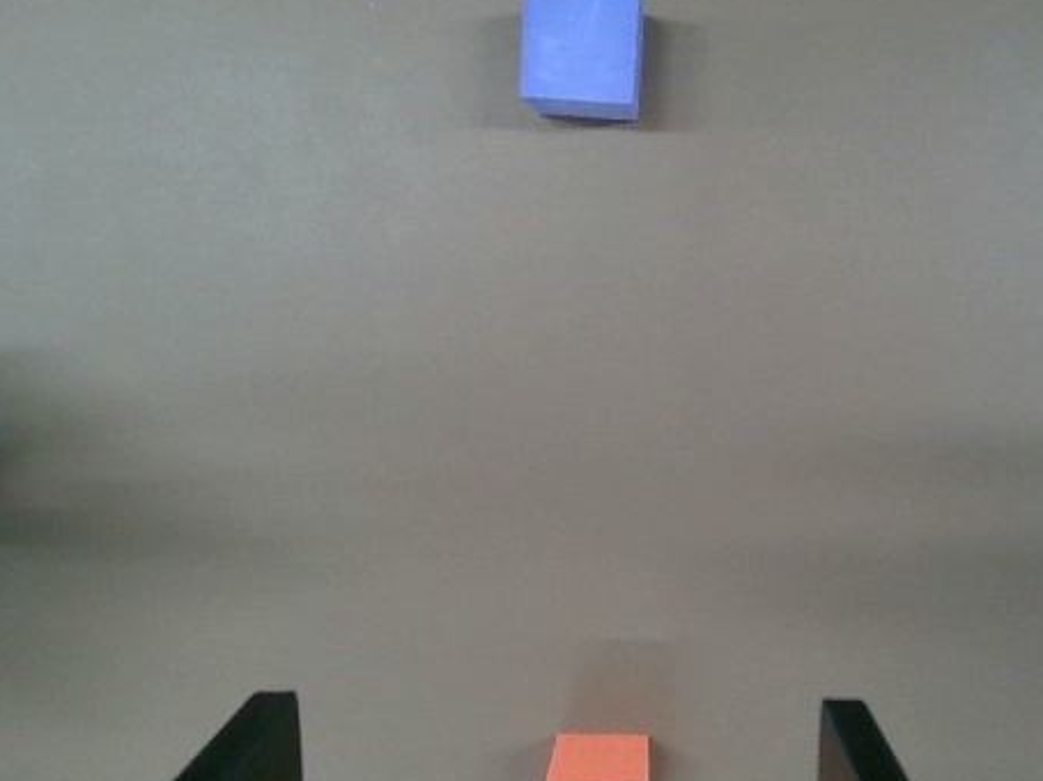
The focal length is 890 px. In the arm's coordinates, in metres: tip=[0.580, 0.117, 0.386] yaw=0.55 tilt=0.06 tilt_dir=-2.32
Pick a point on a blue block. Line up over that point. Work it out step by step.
Blue block: pixel (582, 26)
Spot straight below the gripper: (639, 405)
Error right in the image ≈ -0.024 m
Error up in the image ≈ 0.207 m
Image right, in the arm's axes = (cos(yaw), sin(yaw)) = (cos(0.55), sin(0.55)) = (0.853, 0.523)
Image up, in the arm's axes = (-sin(yaw), cos(yaw)) = (-0.523, 0.853)
Move = error right × image right + error up × image up = -0.024 × (0.853, 0.523) + 0.207 × (-0.523, 0.853) = (-0.129, 0.164) m
New position = tip + move = (0.580, 0.117) + (-0.129, 0.164) = (0.451, 0.281) m
Length of the move = √((-0.129)² + 0.164²) = 0.209 m
Lined up already (within 0.02 m)? 0.209 ≥ 0.02, so no
